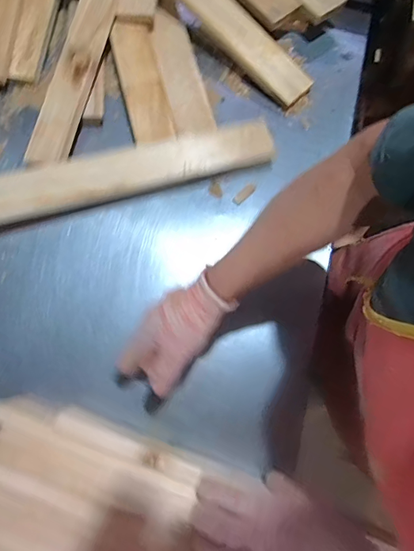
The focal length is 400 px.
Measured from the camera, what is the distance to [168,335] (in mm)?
449

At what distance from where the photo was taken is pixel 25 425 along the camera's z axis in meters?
0.498

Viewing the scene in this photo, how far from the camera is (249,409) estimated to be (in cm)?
58.8

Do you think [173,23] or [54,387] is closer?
[54,387]

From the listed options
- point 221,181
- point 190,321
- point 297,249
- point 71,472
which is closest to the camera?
point 297,249

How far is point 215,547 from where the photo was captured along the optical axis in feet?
1.513

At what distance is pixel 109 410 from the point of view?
57.3 cm

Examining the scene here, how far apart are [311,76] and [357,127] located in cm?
58.5

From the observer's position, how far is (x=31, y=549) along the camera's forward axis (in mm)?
477

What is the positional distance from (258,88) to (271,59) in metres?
0.054

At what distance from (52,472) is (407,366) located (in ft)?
1.356

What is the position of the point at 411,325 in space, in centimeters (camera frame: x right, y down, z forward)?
(12.7, 2.9, 25.5)

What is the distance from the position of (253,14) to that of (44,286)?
0.602m

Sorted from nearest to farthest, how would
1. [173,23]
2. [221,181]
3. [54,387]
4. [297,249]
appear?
[297,249]
[54,387]
[221,181]
[173,23]

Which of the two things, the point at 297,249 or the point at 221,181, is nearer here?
the point at 297,249

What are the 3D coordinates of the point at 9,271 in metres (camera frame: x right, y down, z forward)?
(-0.306, -0.010, 0.619)

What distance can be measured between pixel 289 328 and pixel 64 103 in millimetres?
517

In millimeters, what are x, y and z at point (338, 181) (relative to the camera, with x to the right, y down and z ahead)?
(121, -89, 361)

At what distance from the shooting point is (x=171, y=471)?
497 millimetres

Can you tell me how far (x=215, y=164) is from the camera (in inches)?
24.74

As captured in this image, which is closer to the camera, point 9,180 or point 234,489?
point 234,489

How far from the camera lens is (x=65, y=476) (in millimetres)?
489

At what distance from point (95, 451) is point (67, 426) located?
0.045 meters
